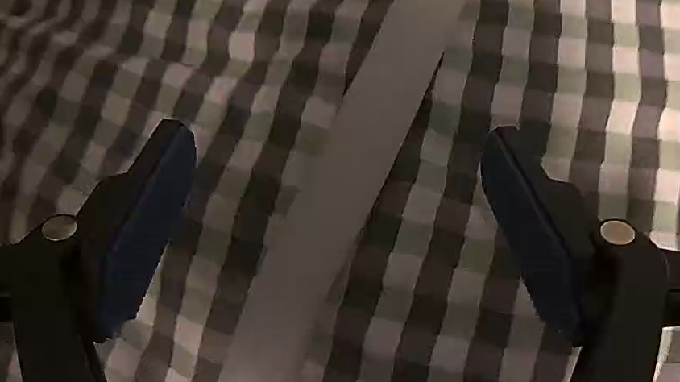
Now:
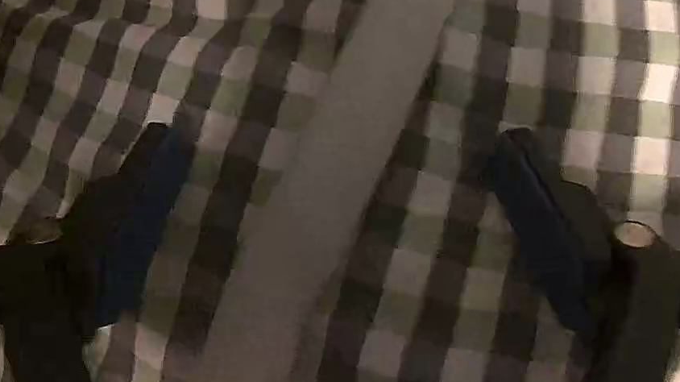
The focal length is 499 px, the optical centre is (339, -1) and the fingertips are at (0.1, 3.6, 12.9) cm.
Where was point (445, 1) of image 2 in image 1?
[438, 49]
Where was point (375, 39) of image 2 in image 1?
[380, 80]
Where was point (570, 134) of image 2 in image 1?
[543, 159]
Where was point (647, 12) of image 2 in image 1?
[614, 57]
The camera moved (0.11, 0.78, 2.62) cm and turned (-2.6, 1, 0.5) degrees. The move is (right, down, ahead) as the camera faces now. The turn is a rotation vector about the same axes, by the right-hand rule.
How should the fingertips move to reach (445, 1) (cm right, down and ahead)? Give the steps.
Match in image 1: (438, 49)
Lens distortion: too large to triangulate
Estimated depth ≈ 12.3 cm
Right of the camera = (x - centre x) × depth / focal length = (445 - 339) × 12.3 / 499 = 2.6 cm
Down from the camera = (y - centre y) × depth / focal length = (1 - (-1)) × 12.3 / 499 = 0.0 cm
Offset = (right, down, depth) - fingertips = (2.6, 0.0, 12.3) - (0.1, 3.6, 12.9) = (2.5, -3.6, -0.6) cm
Between the fingers? no
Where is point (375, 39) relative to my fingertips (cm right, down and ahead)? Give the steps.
Match in image 1: (380, 80)
Lens distortion: too large to triangulate
Estimated depth ≈ 12.1 cm
Right of the camera = (x - centre x) × depth / focal length = (375 - 339) × 12.1 / 499 = 0.9 cm
Down from the camera = (y - centre y) × depth / focal length = (39 - (-1)) × 12.1 / 499 = 1.0 cm
Offset = (right, down, depth) - fingertips = (0.9, 1.0, 12.1) - (0.1, 3.6, 12.9) = (0.8, -2.6, -0.8) cm
Between the fingers? no
